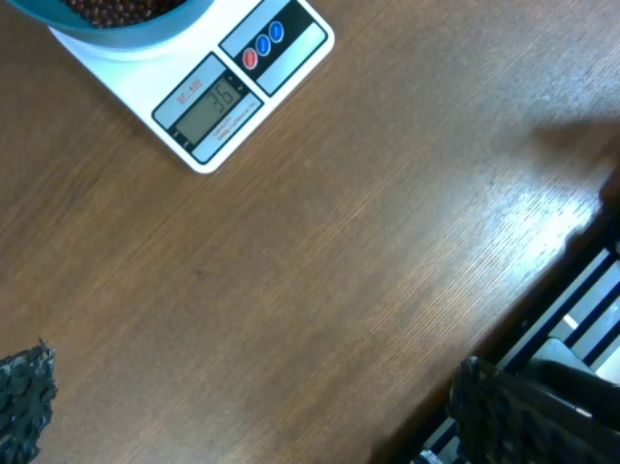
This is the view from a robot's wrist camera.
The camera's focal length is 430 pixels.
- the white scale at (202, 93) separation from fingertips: 27.0 cm.
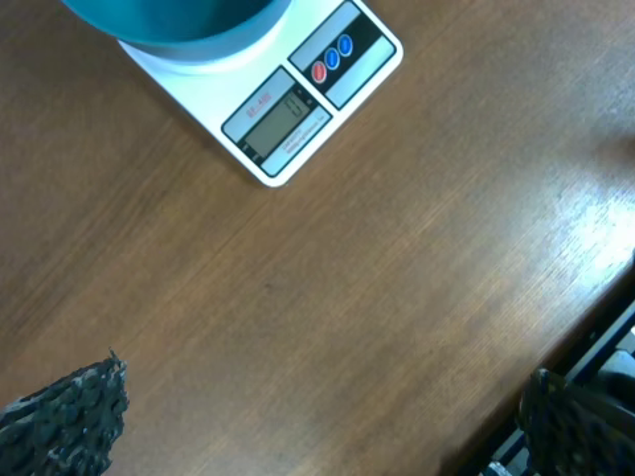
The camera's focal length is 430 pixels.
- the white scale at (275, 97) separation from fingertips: 27.3 cm.
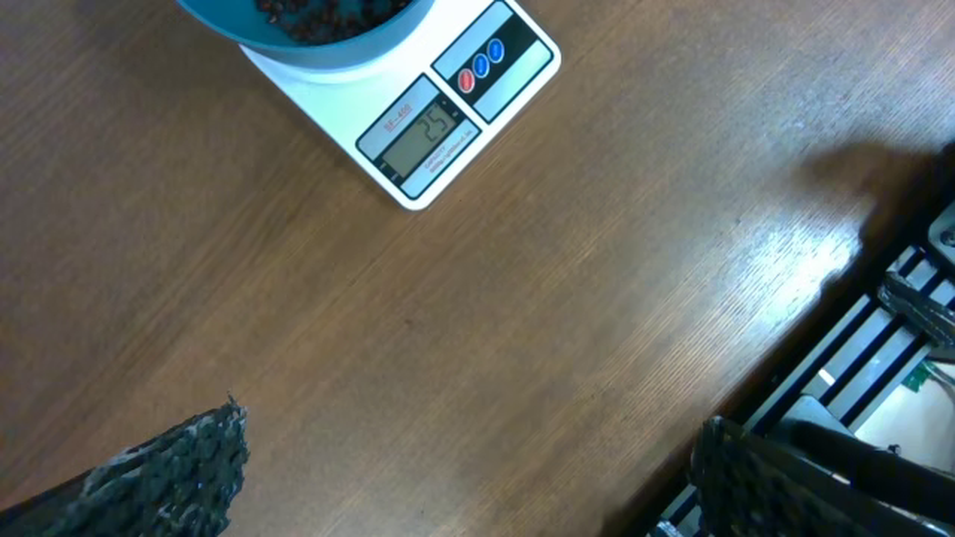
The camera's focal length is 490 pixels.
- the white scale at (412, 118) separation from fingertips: 27.0 cm.
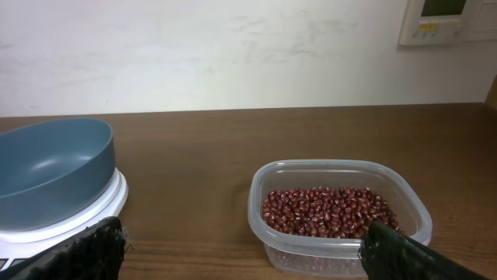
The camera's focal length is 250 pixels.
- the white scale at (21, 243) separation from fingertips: 31.3 cm.
